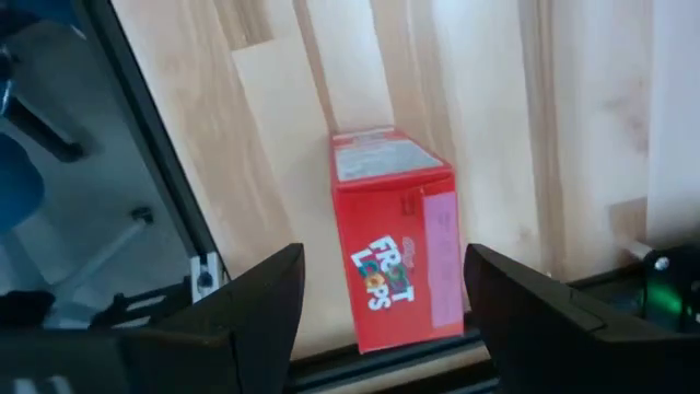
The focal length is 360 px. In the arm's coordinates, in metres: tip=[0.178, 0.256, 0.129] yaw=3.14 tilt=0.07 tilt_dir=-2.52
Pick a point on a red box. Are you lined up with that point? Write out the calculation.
Red box: at (392, 181)
Going straight down, the gripper lands at: (381, 239)
Offset right in the picture: about 0.003 m
Offset up in the picture: about 0.021 m
Picture right, in the arm's axes = (cos(yaw), sin(yaw)) = (cos(3.14), sin(3.14)) = (-1.000, 0.002)
Picture up, in the arm's axes = (-sin(yaw), cos(yaw)) = (-0.002, -1.000)
Move = offset right * picture right + offset up * picture up = 0.003 * (-1.000, 0.002) + 0.021 * (-0.002, -1.000) = (-0.003, -0.021) m
Target = tip + move = (0.178, 0.256) + (-0.003, -0.021) = (0.175, 0.235) m
Length of the move = sqrt((-0.003)^2 + (-0.021)^2) = 0.021 m
Lined up (within 0.02 m)? 0.021 >= 0.02, so no
